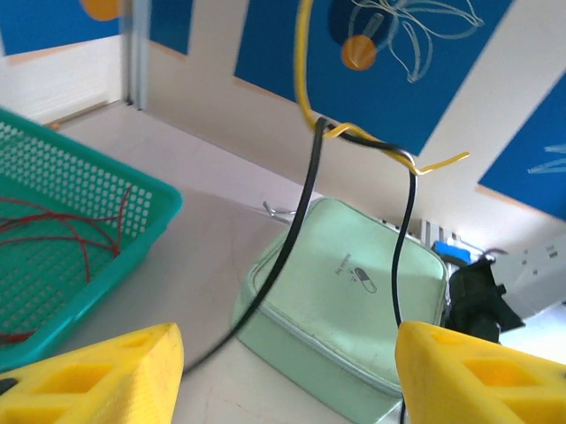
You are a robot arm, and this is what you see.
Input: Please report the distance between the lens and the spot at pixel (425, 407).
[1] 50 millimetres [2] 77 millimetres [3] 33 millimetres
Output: 2
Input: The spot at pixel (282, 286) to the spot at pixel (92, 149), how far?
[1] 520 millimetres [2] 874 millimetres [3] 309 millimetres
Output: 3
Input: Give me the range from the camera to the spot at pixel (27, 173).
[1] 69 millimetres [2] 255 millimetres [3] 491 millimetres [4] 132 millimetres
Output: 3
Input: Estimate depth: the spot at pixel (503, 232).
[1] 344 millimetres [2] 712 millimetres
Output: 2
